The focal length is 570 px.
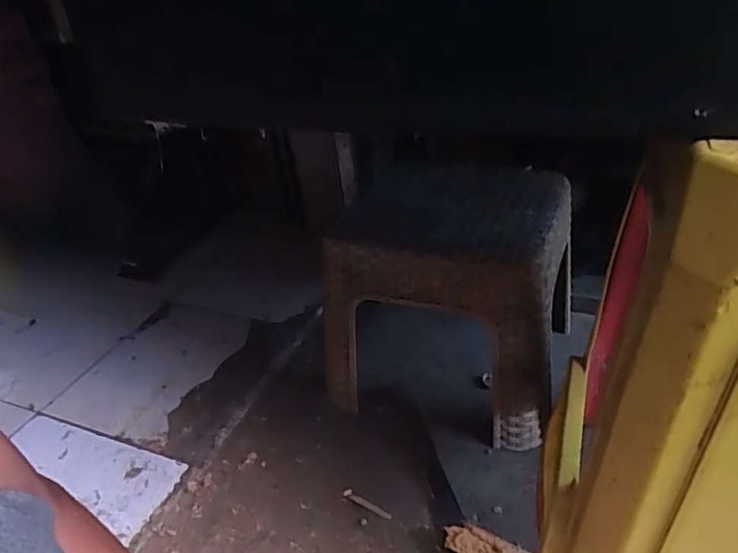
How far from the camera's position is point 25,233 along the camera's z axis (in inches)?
40.62

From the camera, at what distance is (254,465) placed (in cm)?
75.9

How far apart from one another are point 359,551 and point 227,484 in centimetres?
20.2

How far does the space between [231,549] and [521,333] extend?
422 millimetres

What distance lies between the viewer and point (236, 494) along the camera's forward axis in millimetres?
728

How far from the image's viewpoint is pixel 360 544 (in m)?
0.650

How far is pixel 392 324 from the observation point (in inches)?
38.41

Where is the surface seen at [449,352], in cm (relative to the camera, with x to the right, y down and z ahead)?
(12.7, 12.0, 90.8)

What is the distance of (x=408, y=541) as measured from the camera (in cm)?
64.7

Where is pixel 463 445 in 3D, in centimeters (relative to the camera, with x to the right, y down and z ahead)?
(12.3, 22.0, 74.2)

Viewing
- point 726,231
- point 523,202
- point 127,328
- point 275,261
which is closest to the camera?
point 726,231

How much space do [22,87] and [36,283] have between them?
34.9 centimetres

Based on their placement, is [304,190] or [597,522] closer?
[597,522]

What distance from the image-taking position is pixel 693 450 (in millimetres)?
336

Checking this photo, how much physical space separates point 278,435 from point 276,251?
452 mm

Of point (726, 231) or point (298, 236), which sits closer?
point (726, 231)

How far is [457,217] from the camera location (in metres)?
0.780

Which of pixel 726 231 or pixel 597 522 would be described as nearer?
pixel 726 231

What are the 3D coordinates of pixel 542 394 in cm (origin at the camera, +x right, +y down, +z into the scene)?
(21.0, 14.3, 69.1)

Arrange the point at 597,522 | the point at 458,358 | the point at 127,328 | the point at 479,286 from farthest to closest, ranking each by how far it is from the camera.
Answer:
the point at 127,328
the point at 458,358
the point at 479,286
the point at 597,522

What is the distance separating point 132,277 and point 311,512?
2.099ft

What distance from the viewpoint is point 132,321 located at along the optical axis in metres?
1.026

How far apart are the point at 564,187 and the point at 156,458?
65.7cm
